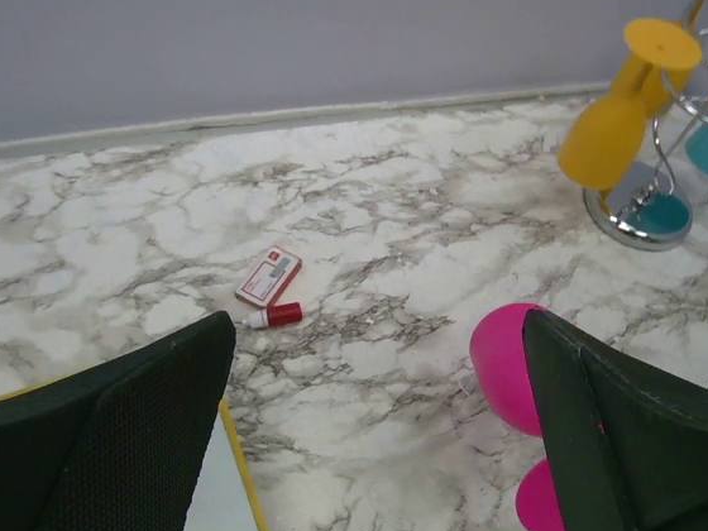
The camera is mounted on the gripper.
Along the approach axis only, how far from the fingertips to the red-capped vial, in mm? 200
Would the gripper still be short of the small red-and-white box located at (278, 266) after advancing 600 mm in the direction it points? Yes or no? no
How far left/right must the TCP travel to sit in line with the red-capped vial, in mm? Use signs: + is right. -105
lateral offset of the small red-and-white box from the gripper fingers, in mm? Count right as positive. -124
